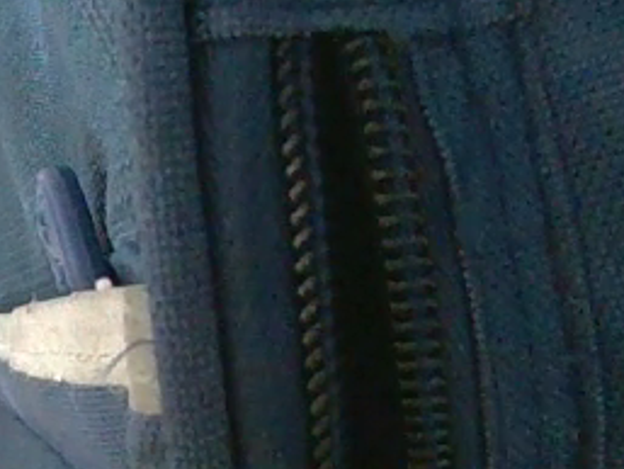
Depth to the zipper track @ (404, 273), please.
Maybe 0.076 m.

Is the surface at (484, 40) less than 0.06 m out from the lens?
No.

